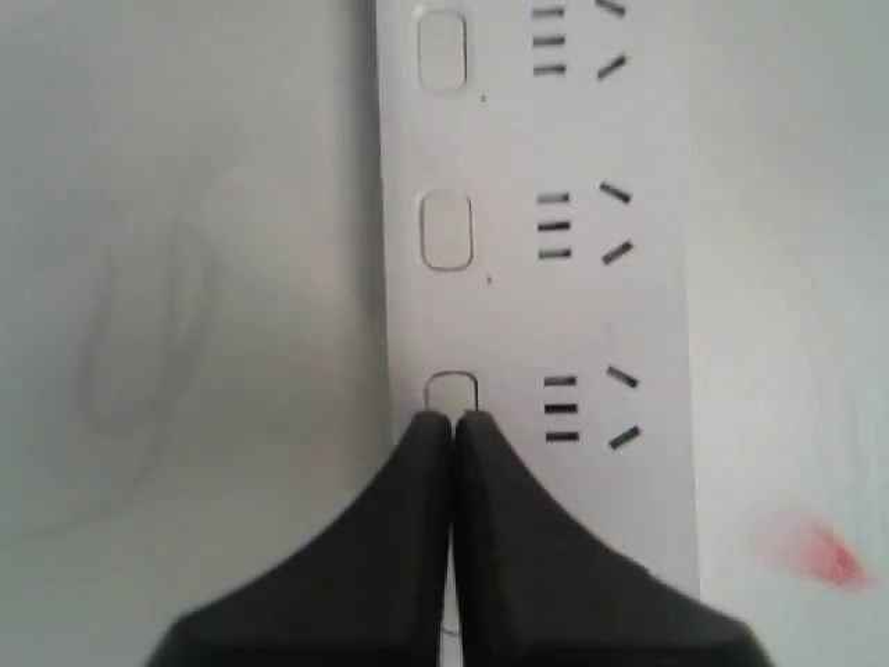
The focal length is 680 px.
Which vertical adjustment, up or down in the camera picture, aims the jaws straight at the switches at pixel (x=446, y=232)? Reply in plain English.

Up, in its own frame.

How far is the switches at pixel (x=446, y=232) from where the picture was taken? Reply in plain English.

Roughly 15.7 cm.

